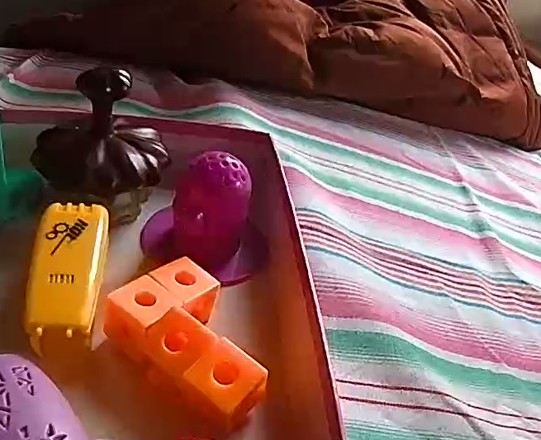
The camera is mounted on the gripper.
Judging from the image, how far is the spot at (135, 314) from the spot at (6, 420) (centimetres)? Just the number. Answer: 5.8
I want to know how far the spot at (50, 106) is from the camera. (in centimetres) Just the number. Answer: 31.4
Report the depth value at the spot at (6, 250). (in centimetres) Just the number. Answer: 19.9
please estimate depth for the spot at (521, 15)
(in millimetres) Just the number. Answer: 1229
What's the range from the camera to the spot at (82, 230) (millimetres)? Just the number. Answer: 176
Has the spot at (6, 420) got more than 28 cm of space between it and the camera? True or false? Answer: False
